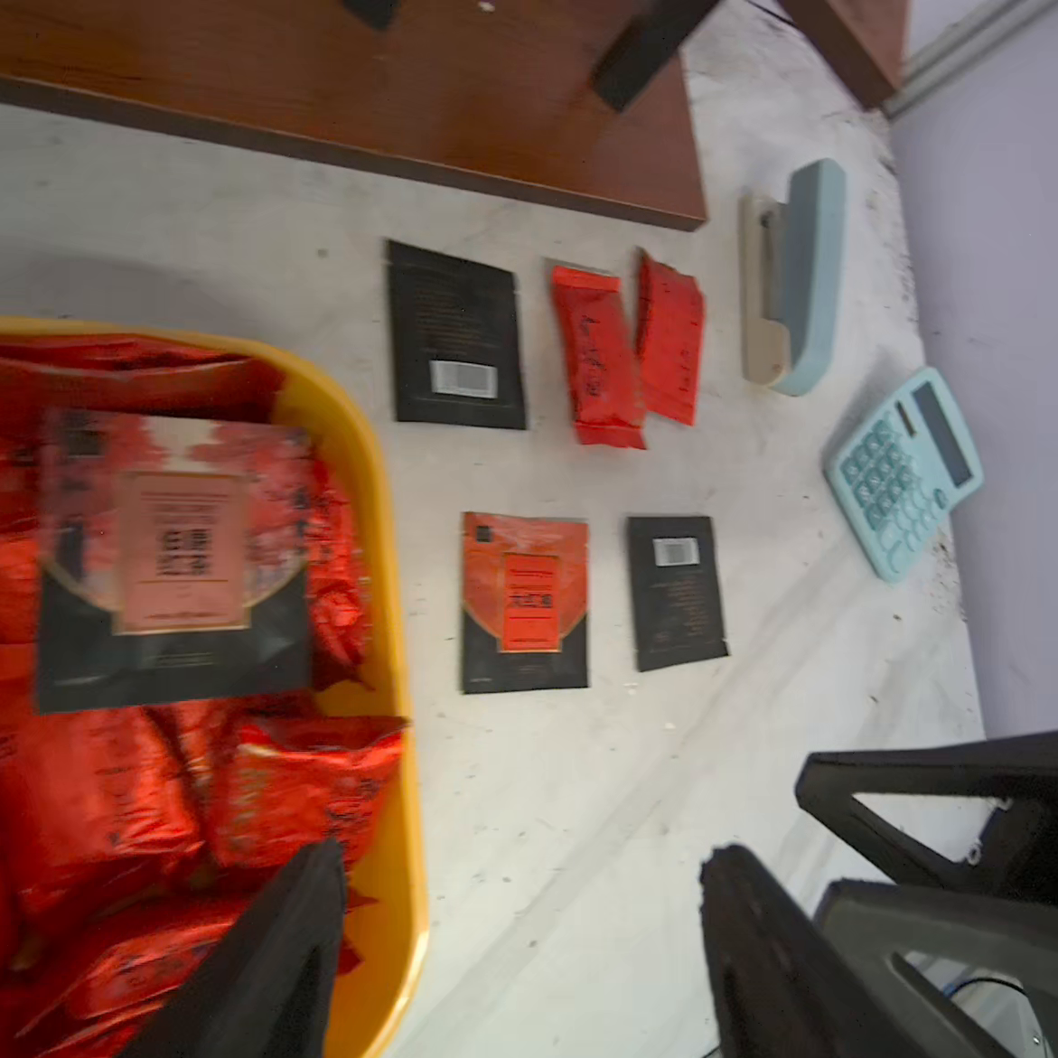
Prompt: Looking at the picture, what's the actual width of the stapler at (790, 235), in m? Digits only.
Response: 0.068

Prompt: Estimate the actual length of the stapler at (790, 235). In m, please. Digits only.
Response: 0.151

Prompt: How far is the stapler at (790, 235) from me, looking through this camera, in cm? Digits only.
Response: 43.9

